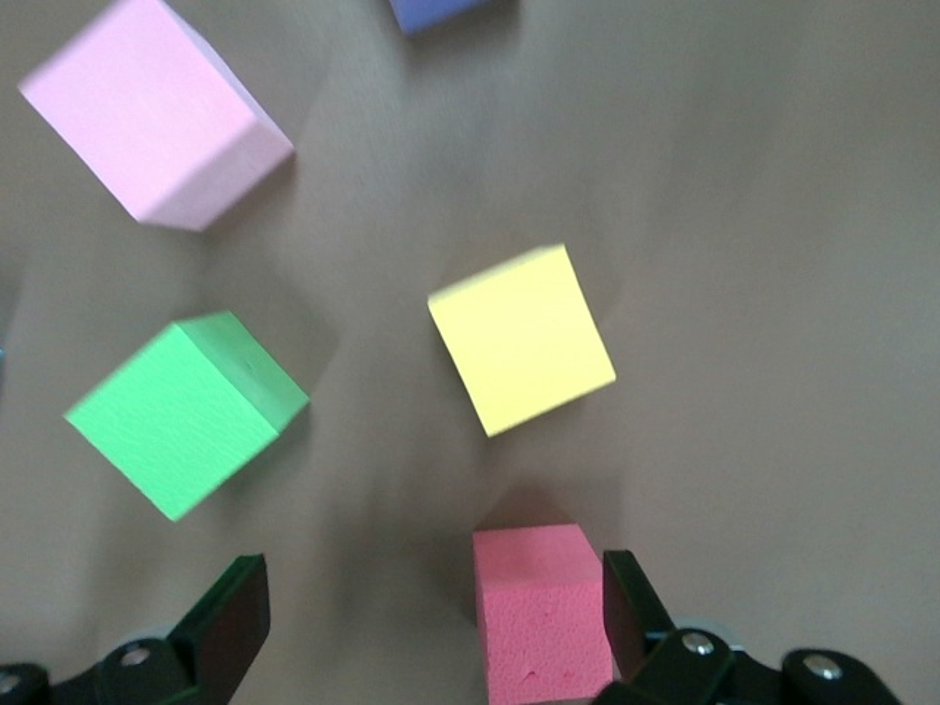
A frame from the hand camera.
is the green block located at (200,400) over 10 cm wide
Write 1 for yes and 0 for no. 0
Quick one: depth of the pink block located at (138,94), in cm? 21 cm
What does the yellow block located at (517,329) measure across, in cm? 6 cm
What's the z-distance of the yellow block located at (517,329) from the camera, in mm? 231 mm
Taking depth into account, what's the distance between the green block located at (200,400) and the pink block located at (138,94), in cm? 12 cm
